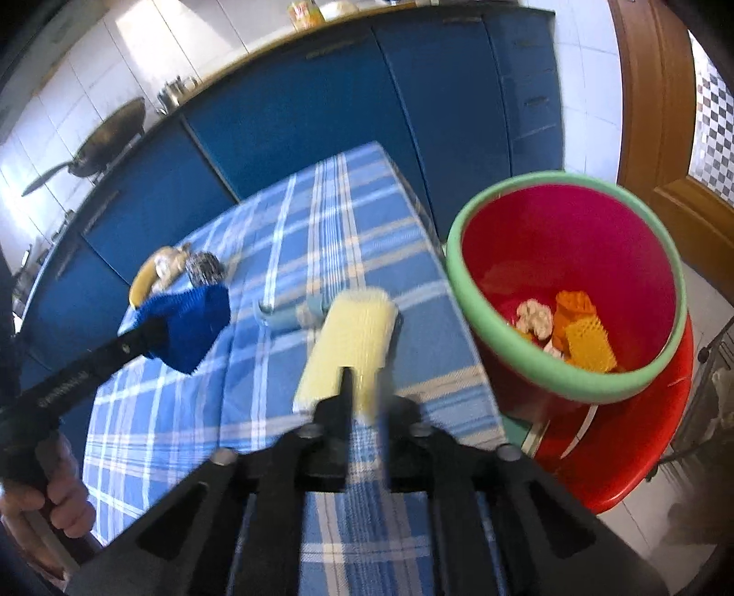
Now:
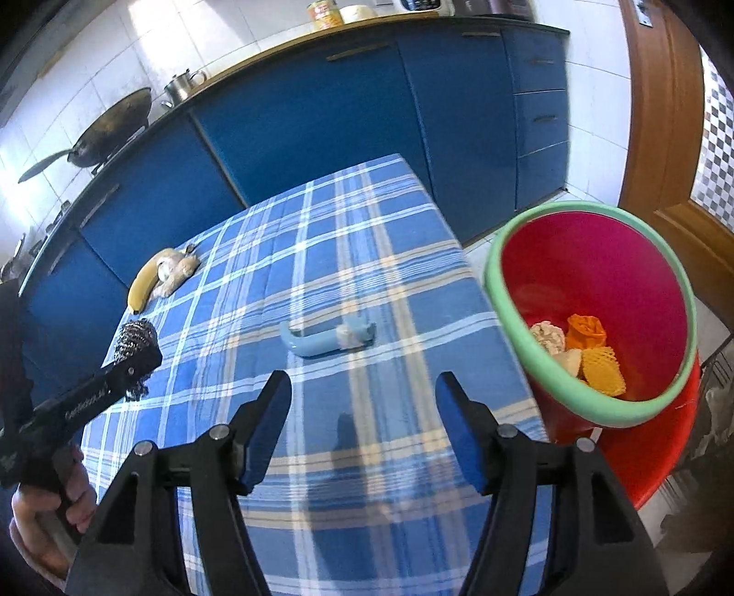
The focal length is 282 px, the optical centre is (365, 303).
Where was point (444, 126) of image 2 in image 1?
[430, 114]
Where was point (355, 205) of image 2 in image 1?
[330, 193]
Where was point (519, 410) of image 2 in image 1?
[467, 376]
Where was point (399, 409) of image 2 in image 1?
hidden
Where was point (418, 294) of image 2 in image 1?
[375, 269]
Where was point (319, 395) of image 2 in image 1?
[281, 366]
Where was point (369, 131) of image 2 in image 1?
[354, 124]
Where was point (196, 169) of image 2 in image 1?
[189, 171]
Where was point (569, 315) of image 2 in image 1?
[556, 292]
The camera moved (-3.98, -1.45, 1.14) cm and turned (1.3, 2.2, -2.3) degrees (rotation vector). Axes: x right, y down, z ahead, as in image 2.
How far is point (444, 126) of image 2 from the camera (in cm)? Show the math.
Same point in image 1: (430, 114)
Lens distortion: too large to triangulate
Depth by eye ≈ 62.2 cm
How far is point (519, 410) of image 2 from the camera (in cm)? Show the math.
Same point in image 1: (467, 376)
Lens distortion: too large to triangulate
Depth by eye ≈ 13.6 cm
